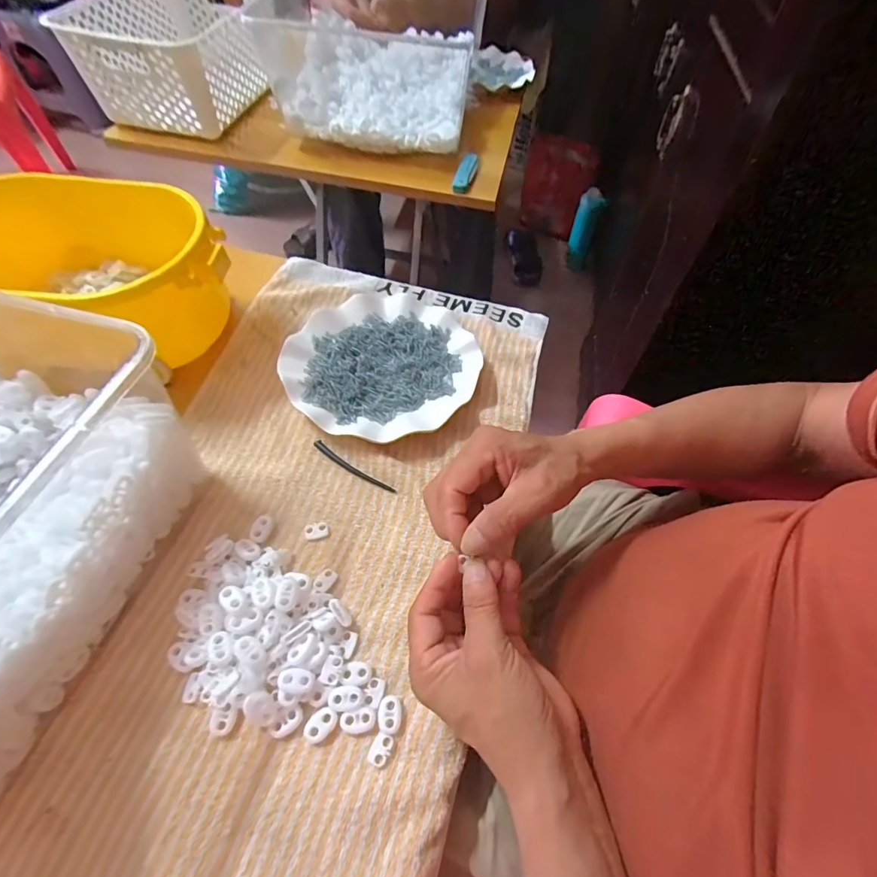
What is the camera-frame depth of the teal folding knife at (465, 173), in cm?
64.0
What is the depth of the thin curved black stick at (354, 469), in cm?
38.0
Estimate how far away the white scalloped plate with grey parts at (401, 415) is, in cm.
42.2
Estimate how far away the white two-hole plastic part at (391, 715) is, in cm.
28.7
